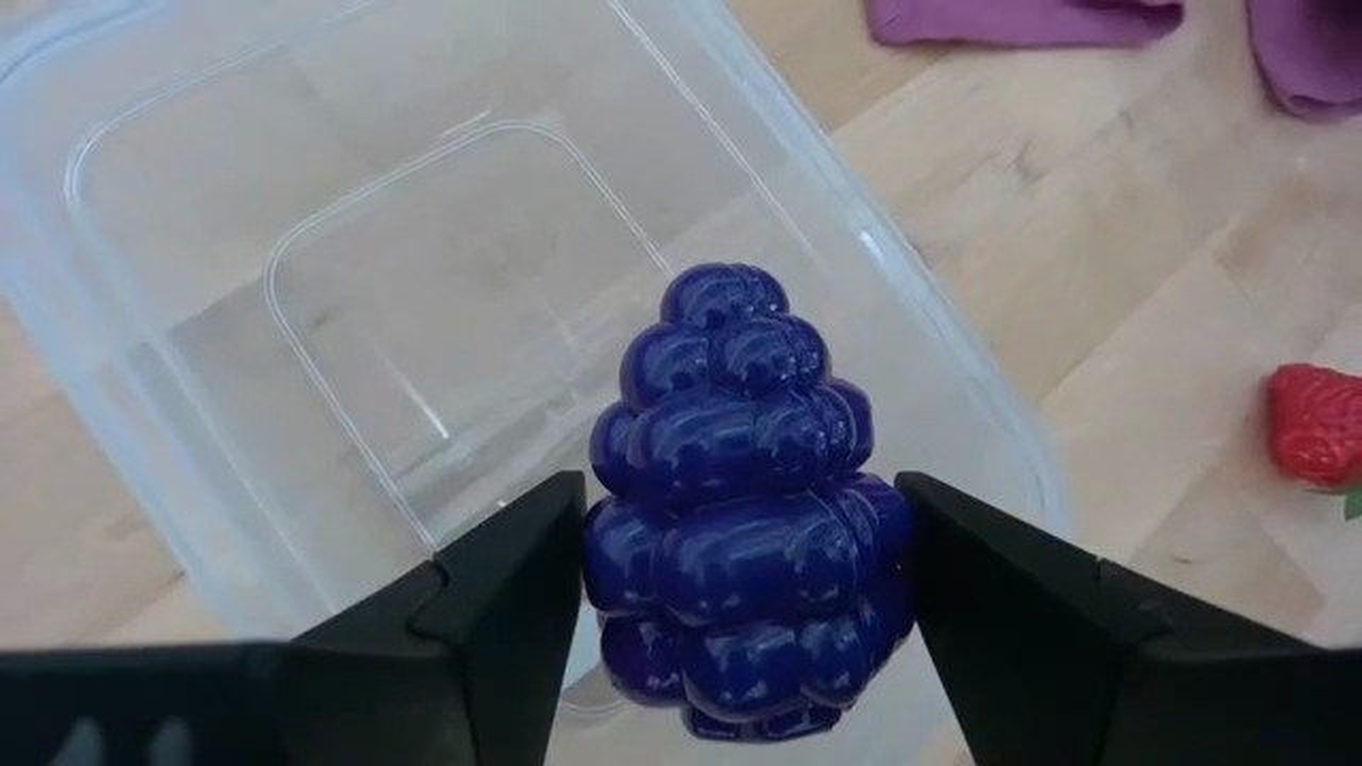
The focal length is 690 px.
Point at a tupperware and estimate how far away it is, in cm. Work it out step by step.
Pixel: (254, 254)
Edge pixels: (32, 337), (888, 222)
Apparent size = √((888 - 32)² + (337 - 222)²) = 864 px
Real size ≈ 20.3 cm
Depth = focal length × real size / apparent size = 690 × 20.3 / 864 = 16.2 cm
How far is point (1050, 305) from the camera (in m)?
0.195
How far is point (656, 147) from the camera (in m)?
0.181
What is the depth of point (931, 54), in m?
0.206
